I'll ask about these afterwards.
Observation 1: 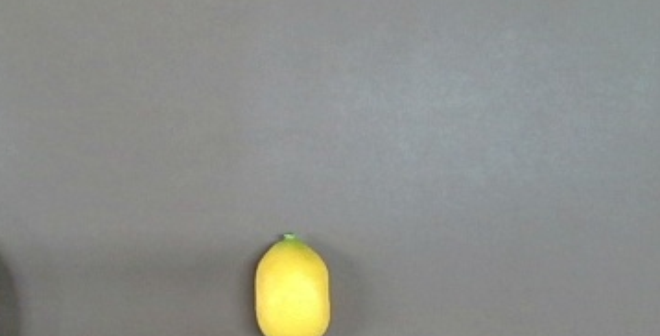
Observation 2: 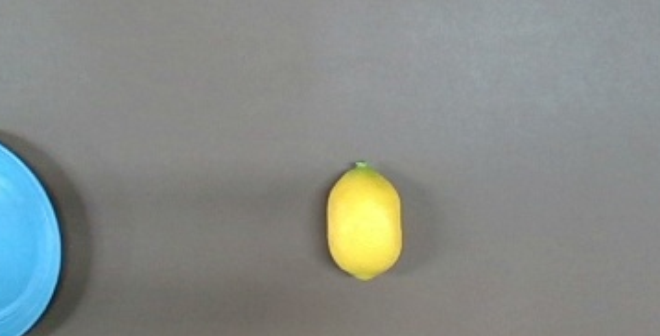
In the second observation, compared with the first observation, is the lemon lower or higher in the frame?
higher
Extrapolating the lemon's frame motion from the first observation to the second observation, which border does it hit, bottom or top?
top
